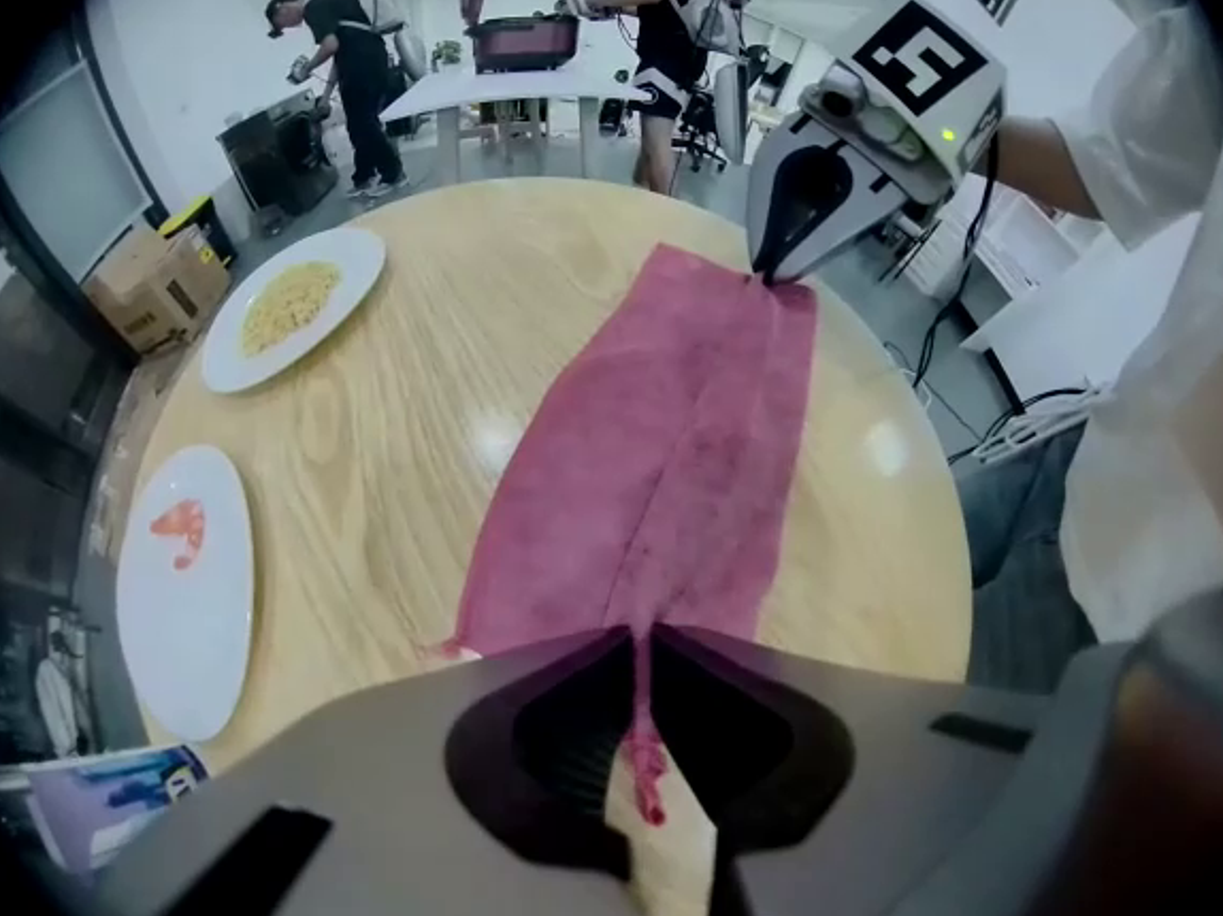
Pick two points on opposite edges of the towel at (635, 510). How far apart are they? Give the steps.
Actual size ≈ 13.0 cm
Endpoints: (516, 453), (773, 577)
Apparent size = √((773 − 516)² + (577 − 453)²) = 285 px
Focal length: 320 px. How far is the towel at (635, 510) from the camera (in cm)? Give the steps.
Distance = focal length × actual size ÷ apparent size = 320 × 13.0 ÷ 285 = 14.6 cm
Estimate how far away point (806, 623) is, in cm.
13.2
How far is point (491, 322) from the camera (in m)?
0.159
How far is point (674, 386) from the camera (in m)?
0.161
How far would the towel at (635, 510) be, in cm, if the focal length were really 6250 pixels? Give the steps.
Distance = focal length × actual size ÷ apparent size = 6250 × 13.0 ÷ 285 = 285.1 cm
